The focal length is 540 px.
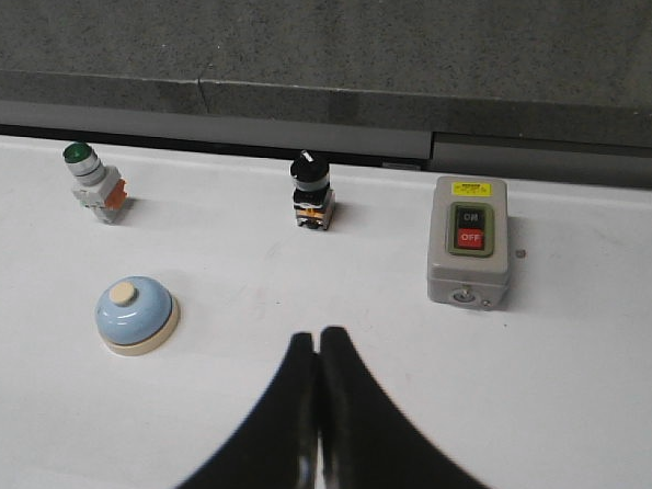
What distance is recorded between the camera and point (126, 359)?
431 mm

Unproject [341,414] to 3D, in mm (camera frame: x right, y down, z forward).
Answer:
(2, 25, 81)

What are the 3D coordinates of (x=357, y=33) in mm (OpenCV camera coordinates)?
(32, -214, 543)

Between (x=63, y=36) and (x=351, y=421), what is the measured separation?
62.6 centimetres

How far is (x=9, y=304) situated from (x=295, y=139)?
30.5 centimetres

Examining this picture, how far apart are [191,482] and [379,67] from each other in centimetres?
48.0

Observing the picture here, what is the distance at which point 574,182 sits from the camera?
51.9cm

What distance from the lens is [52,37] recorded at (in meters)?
0.574

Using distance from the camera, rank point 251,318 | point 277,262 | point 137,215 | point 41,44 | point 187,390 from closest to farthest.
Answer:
1. point 187,390
2. point 251,318
3. point 277,262
4. point 137,215
5. point 41,44

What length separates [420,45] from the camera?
51.8cm

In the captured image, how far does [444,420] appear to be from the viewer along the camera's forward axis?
38.4 cm

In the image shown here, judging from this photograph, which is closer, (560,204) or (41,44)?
(560,204)

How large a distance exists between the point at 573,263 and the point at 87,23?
0.556m

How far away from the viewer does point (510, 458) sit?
365 mm

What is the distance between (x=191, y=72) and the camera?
51.6cm

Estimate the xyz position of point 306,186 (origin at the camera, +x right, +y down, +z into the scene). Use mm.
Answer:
(-17, -49, 458)

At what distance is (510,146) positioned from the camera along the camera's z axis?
0.501m

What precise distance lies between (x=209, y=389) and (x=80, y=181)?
0.753 ft

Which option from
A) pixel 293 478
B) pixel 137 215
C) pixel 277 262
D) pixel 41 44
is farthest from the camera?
pixel 41 44

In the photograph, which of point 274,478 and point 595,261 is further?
point 595,261

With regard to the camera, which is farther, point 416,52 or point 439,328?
point 416,52

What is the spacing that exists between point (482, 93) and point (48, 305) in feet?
1.364

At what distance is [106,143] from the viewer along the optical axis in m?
0.612
